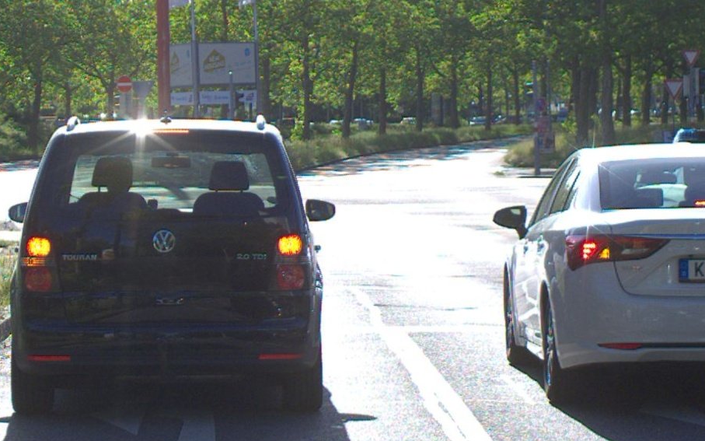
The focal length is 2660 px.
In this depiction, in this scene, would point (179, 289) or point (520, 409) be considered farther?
point (520, 409)

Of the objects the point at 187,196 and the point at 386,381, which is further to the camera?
the point at 386,381

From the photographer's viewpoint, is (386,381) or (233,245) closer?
(233,245)

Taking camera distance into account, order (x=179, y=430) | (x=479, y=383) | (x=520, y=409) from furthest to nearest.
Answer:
(x=479, y=383)
(x=520, y=409)
(x=179, y=430)

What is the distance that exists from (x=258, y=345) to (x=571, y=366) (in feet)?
6.86

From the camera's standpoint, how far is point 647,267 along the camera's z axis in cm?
1444

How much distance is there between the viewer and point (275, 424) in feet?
46.5

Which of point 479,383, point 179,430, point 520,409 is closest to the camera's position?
point 179,430

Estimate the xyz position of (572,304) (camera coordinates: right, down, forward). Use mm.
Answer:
(1256, 476, 15344)

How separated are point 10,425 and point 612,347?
3.26m

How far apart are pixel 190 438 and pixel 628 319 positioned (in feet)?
8.27

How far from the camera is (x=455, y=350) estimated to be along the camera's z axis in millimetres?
19118

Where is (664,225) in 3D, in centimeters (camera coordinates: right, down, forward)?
(168, 2, 1447)

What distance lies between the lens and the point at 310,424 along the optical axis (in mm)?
14268

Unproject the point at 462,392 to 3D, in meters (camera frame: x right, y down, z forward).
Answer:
(0.66, 1.02, 15.98)

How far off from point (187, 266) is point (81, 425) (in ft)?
3.43

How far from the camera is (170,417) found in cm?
1450

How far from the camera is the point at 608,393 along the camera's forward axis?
49.5 ft

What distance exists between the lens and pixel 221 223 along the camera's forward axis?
1423cm

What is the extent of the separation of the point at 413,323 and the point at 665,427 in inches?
296

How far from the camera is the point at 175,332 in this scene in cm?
1390

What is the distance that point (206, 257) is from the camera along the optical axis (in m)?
13.9

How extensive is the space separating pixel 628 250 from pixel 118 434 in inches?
116
